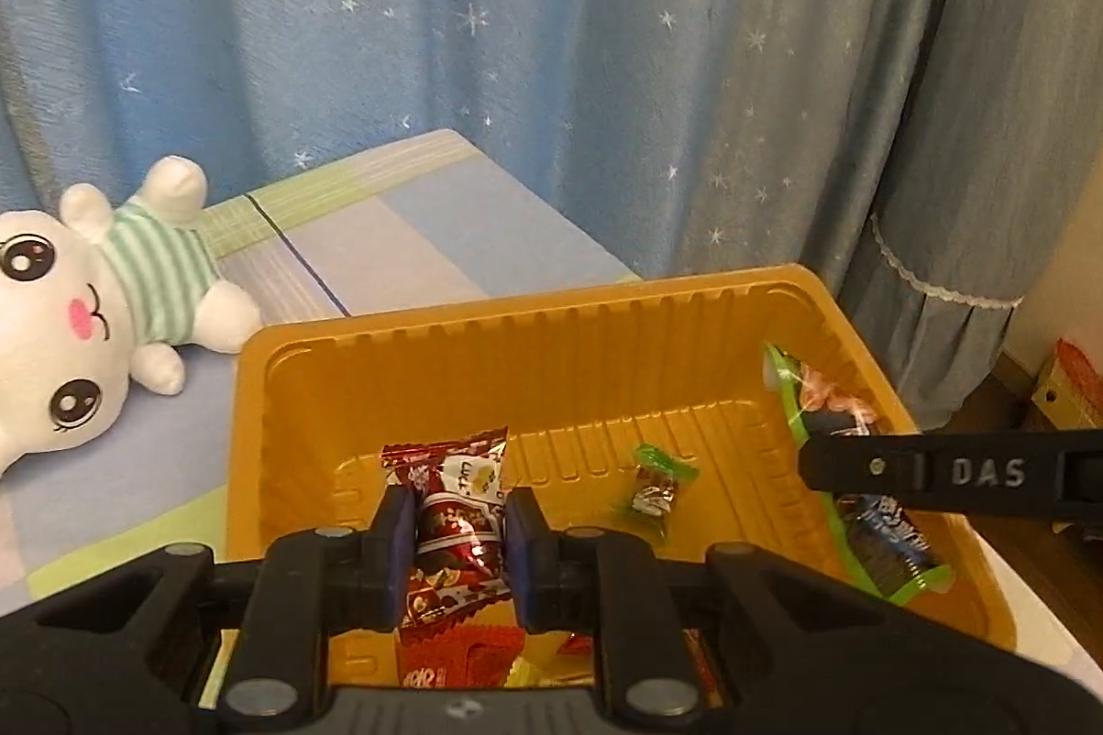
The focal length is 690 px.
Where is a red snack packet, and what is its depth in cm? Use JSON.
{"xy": [452, 477], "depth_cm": 15.0}
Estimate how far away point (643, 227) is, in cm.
83.9
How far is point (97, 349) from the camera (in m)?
0.301
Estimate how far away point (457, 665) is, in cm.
22.4
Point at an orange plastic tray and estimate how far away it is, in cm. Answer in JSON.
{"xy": [584, 373], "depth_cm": 31.5}
